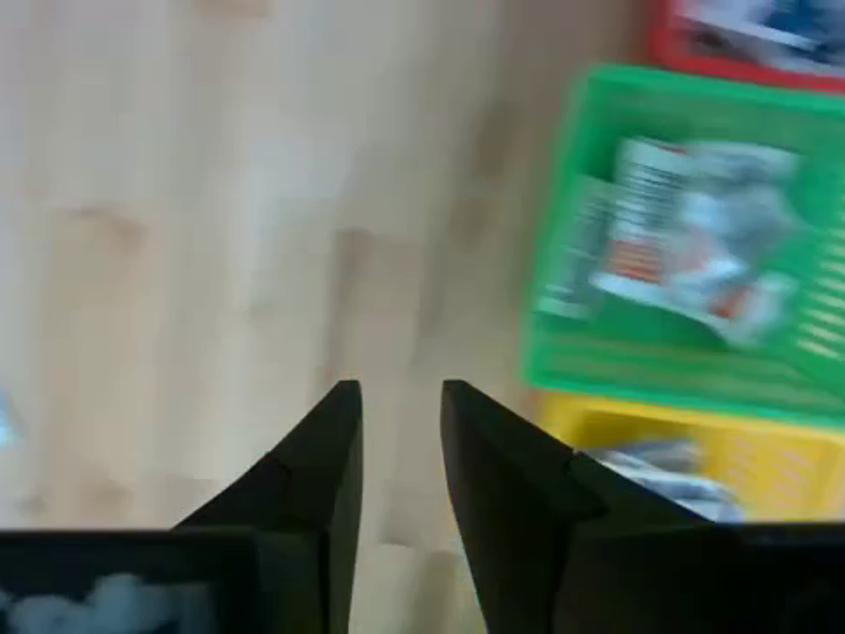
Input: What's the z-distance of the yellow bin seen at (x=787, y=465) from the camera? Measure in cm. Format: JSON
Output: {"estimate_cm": 25.2}
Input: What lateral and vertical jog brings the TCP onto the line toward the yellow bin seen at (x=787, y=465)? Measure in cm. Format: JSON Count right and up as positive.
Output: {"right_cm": 17.9, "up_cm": -9.5}
